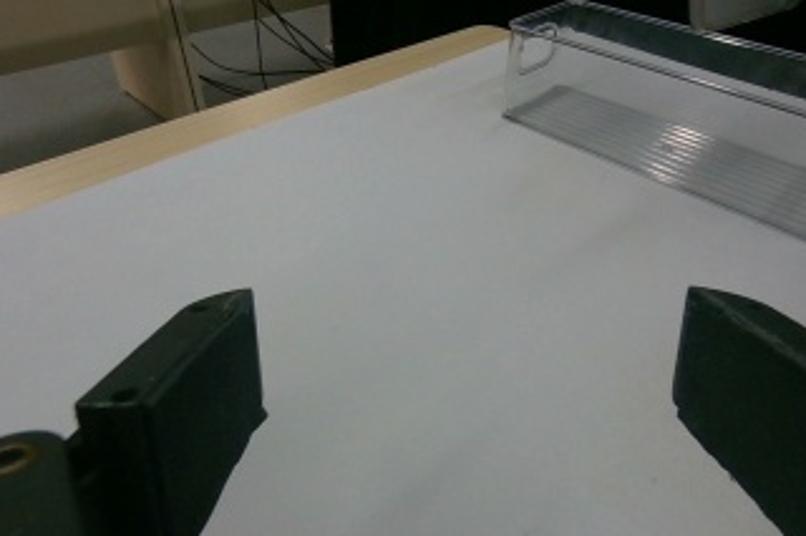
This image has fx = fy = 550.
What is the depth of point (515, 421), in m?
0.231
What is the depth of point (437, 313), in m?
0.278
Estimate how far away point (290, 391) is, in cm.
23.7
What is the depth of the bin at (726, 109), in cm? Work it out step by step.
Real size ≈ 11.0 cm
Edge pixels: (692, 191), (730, 37)
Size in pixels = √((730 − 692)² + (191 − 37)²) = 159 px
Distance = focal length × real size ÷ size in pixels = 550 × 11.0 ÷ 159 = 38.1 cm
